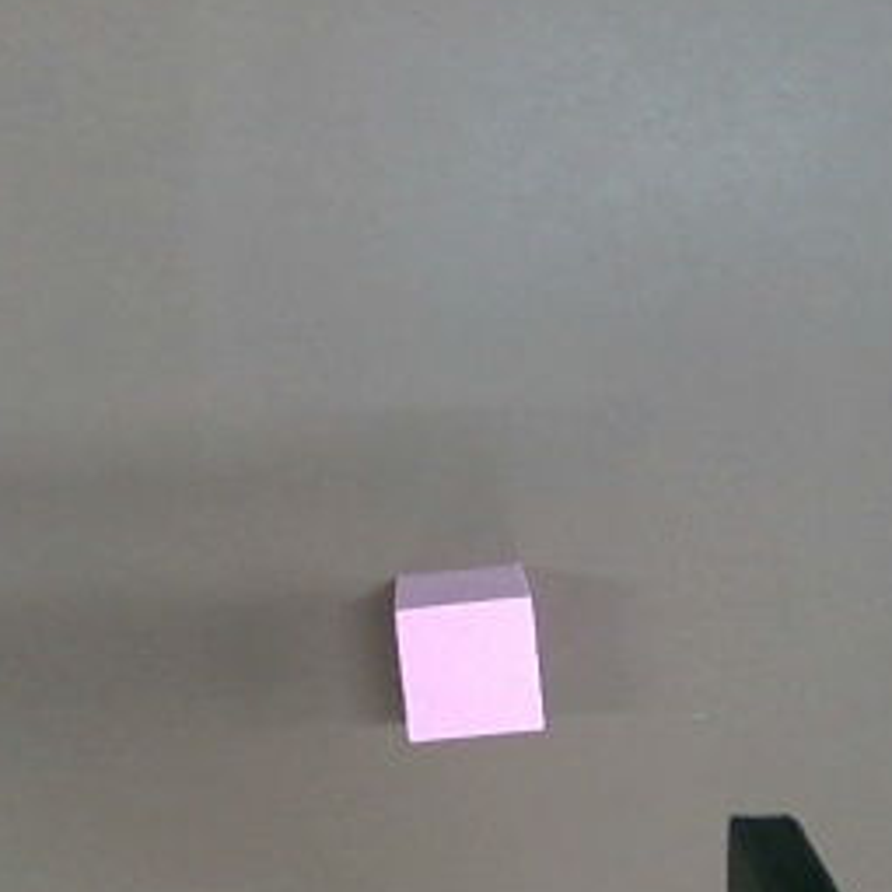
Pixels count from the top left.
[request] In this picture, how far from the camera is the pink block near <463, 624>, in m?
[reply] Somewhere near 0.592 m.
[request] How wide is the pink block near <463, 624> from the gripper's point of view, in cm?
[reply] 6.1 cm wide.
